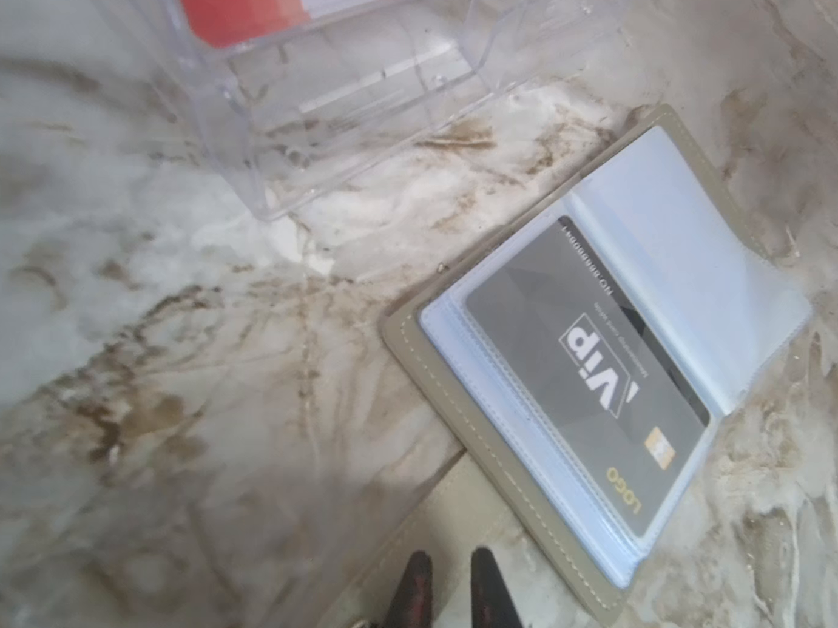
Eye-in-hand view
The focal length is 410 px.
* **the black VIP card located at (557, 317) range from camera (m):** 0.132
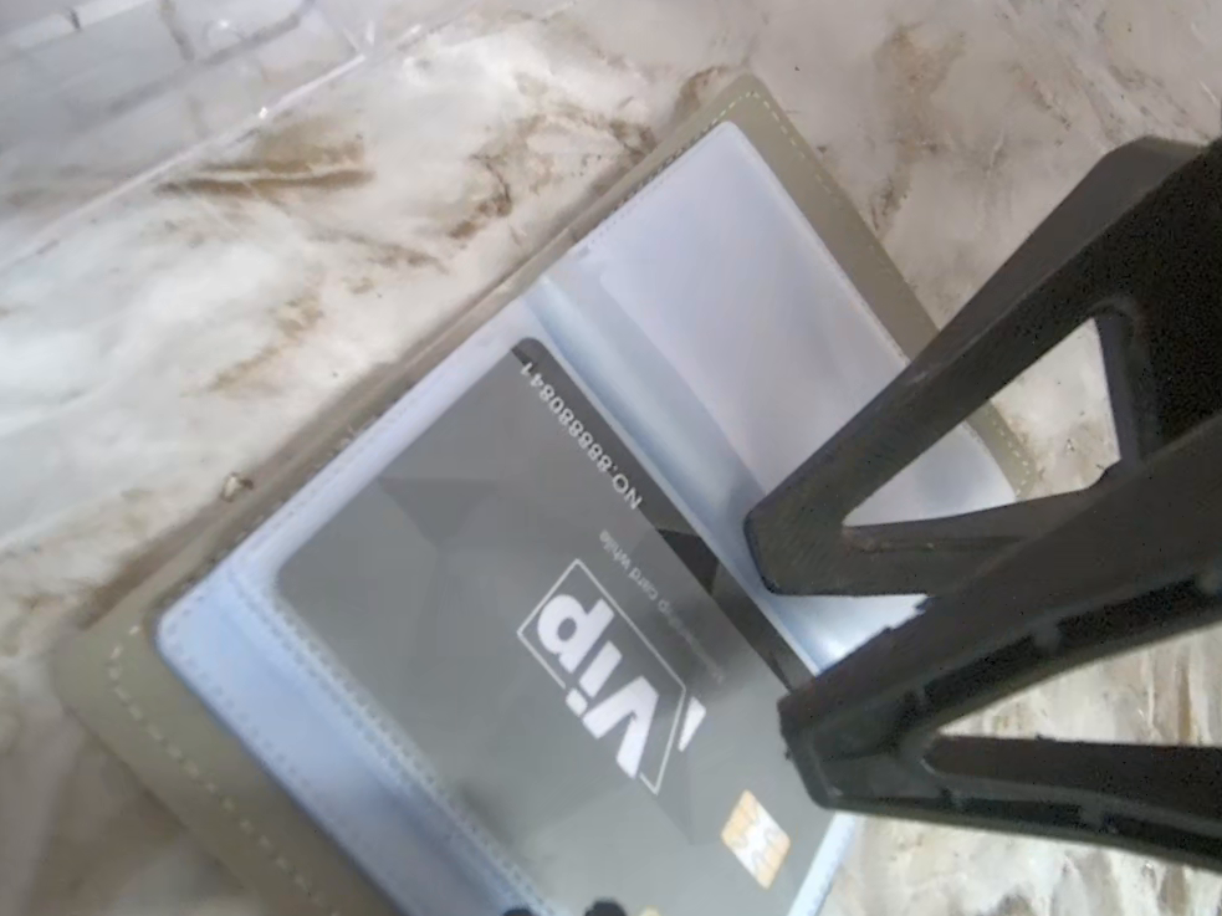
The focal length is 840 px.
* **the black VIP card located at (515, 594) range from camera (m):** 0.124
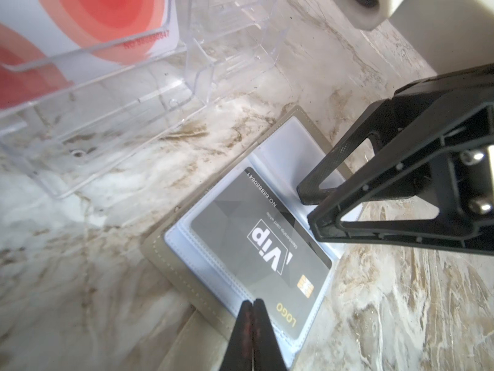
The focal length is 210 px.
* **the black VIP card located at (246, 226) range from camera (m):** 0.127
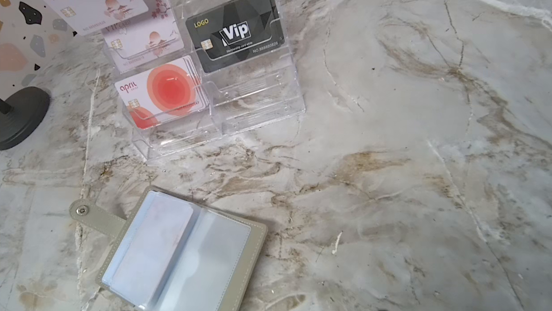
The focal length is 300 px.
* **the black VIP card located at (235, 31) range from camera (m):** 0.309
